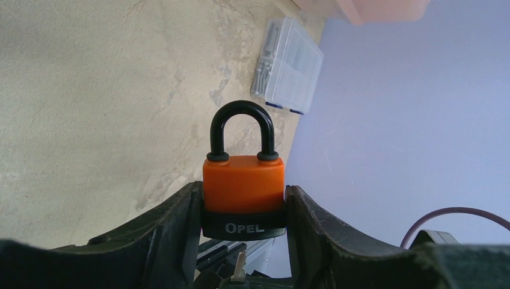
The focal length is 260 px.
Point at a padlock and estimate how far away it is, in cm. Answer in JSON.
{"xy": [243, 211], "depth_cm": 13.1}
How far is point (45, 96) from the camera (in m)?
0.190
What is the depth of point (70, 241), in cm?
23.9
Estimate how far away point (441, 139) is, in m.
0.575
